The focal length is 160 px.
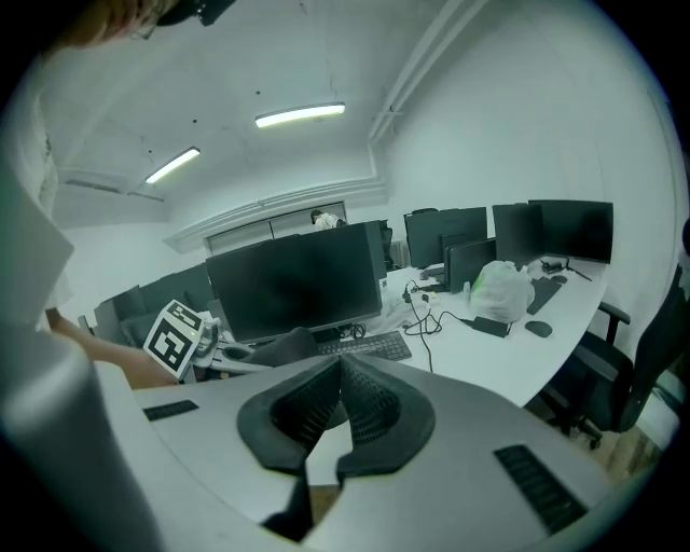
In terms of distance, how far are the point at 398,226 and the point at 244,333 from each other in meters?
3.489

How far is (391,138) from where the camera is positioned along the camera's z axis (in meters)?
2.592

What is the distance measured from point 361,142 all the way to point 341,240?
3604 mm

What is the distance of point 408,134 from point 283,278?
3098 mm

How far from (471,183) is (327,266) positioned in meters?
1.959

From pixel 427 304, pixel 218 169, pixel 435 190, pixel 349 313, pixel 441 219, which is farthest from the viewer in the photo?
pixel 218 169

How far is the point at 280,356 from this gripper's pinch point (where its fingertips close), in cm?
18.1

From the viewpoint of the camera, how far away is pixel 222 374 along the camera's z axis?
0.593 ft

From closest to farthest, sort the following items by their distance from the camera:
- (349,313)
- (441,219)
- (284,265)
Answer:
(284,265), (349,313), (441,219)

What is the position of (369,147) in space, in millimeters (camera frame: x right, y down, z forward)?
(516, -2515, 2738)

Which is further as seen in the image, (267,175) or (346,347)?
(267,175)

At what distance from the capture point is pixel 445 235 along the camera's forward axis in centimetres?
85.2

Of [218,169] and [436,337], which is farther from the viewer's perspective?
[218,169]

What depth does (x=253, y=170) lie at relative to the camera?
277.4cm

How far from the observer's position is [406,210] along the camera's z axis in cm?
288.3

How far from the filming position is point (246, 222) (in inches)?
131.88

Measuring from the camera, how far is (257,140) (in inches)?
96.00

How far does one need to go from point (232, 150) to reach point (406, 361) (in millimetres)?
4165

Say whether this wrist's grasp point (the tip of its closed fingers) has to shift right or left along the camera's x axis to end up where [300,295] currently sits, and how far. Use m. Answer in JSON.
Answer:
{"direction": "left", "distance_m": 0.131}

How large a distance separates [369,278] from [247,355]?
402 millimetres

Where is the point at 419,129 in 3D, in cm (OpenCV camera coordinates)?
(113.0, -212.4, 180.5)

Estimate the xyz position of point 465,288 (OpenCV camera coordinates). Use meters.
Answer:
(0.650, 0.077, 0.750)

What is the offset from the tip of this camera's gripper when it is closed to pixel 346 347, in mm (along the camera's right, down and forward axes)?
(19, 212, 448)

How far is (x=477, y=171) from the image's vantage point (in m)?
1.255

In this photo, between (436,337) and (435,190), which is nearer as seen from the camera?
(436,337)

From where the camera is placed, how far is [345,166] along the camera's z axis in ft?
9.883

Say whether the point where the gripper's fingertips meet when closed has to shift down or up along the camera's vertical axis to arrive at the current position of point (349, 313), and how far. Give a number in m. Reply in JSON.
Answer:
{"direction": "down", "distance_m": 0.080}
